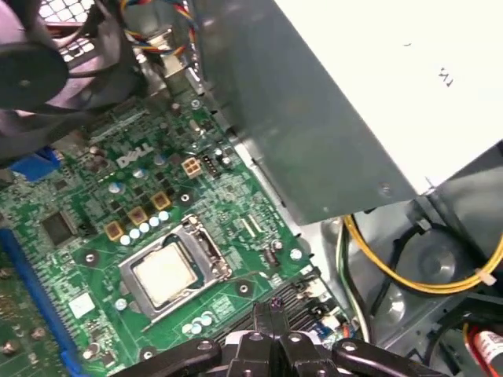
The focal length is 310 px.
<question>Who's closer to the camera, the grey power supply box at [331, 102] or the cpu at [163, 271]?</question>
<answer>the grey power supply box</answer>
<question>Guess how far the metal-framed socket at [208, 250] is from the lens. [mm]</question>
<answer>211 mm</answer>
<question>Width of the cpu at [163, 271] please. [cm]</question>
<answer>3.3 cm</answer>
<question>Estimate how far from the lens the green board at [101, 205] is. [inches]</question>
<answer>8.5 in</answer>
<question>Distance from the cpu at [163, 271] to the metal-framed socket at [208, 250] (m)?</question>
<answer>0.032 m</answer>
